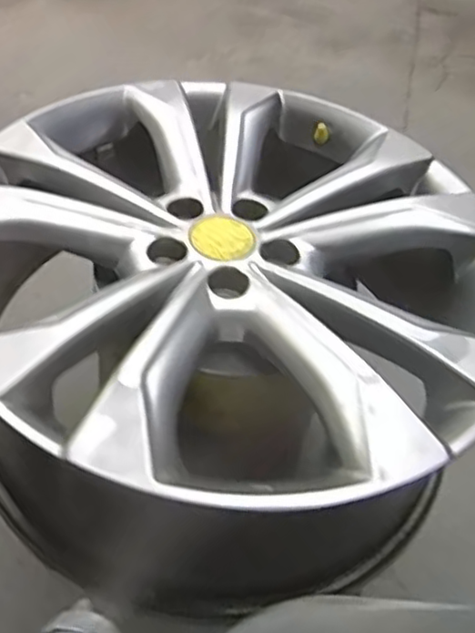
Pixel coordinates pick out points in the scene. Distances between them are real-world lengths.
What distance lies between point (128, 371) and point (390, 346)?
0.690 feet

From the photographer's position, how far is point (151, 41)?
1671 millimetres

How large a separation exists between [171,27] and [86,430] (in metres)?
1.601

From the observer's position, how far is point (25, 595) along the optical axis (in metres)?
0.730

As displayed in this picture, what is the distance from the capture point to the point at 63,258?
3.673 ft

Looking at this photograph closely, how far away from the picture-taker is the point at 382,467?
44.4 centimetres

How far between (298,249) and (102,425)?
273mm

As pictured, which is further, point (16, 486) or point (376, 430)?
point (16, 486)

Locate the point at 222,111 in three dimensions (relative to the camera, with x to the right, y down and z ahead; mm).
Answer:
(-18, -245, 733)

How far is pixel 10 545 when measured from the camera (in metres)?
0.757

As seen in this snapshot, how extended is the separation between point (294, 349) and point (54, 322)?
19.2 centimetres

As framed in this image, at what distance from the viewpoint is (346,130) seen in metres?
0.742

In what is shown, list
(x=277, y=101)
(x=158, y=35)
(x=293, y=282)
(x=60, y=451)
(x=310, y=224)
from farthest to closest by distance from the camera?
1. (x=158, y=35)
2. (x=277, y=101)
3. (x=310, y=224)
4. (x=293, y=282)
5. (x=60, y=451)

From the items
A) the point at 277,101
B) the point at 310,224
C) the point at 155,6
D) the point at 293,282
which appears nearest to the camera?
the point at 293,282

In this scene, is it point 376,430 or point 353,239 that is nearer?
point 376,430

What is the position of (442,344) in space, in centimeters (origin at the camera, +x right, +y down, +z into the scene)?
(15.7, 1.8, 52.5)

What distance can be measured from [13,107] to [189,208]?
117.2cm

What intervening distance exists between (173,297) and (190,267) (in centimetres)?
4.2

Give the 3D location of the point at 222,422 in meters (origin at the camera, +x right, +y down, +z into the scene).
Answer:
(-0.016, 0.093, 0.605)

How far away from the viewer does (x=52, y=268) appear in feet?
3.639

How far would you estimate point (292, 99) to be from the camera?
755 millimetres

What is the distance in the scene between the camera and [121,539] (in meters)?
0.556
